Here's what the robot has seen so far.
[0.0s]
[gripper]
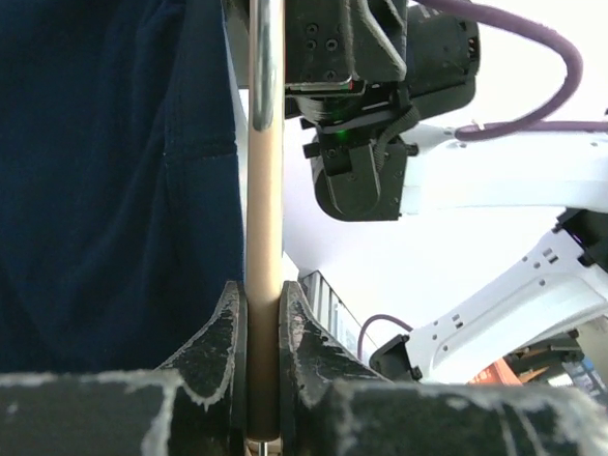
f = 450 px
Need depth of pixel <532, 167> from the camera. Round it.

About 34cm

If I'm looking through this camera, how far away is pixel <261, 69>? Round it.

About 12cm

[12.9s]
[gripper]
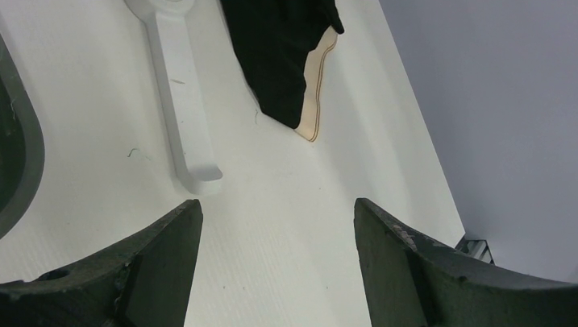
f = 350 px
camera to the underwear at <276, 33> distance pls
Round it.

About 39cm

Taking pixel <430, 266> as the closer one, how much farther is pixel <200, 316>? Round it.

About 20cm

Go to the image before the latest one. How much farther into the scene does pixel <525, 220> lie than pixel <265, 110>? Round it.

About 62cm

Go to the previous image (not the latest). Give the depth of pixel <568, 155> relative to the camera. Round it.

About 34cm

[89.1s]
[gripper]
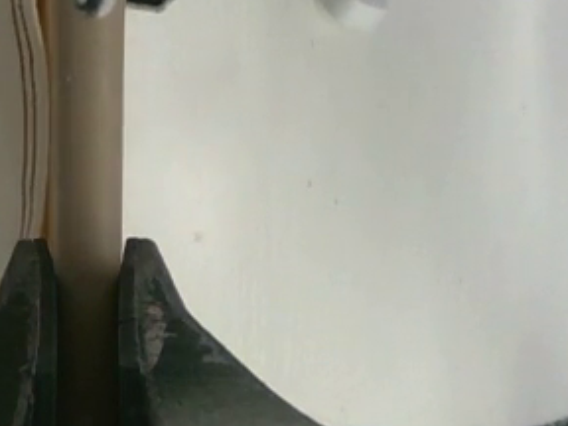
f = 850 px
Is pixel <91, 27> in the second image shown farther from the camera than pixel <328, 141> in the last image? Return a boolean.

False

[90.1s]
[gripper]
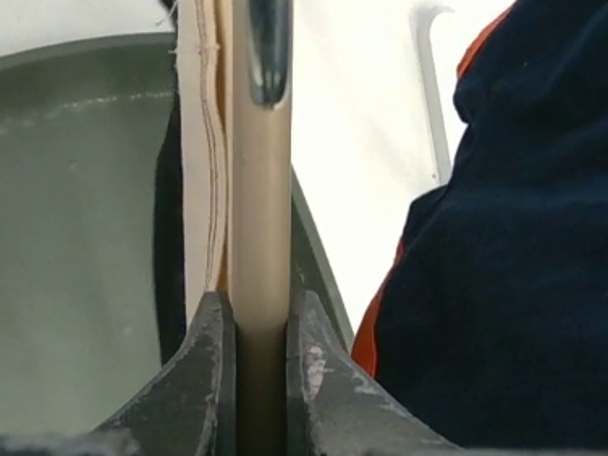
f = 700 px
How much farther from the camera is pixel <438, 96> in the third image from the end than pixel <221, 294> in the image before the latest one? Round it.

22cm

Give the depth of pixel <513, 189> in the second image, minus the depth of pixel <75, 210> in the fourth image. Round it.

15cm

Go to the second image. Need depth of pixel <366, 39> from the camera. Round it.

About 55cm

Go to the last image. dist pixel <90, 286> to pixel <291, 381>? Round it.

About 40cm

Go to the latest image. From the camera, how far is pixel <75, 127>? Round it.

About 48cm

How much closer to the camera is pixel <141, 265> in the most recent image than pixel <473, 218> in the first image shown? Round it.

27cm

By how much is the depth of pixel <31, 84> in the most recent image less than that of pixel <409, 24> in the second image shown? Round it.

20cm

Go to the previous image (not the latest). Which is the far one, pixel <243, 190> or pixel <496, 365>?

Pixel <496, 365>

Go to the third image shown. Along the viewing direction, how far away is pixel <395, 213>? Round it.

About 49cm

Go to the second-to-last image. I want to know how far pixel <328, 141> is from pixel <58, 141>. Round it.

About 35cm

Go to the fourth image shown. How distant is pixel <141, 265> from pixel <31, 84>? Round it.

About 14cm

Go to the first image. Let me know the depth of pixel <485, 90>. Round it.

About 65cm

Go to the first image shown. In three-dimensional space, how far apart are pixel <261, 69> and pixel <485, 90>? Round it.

About 61cm

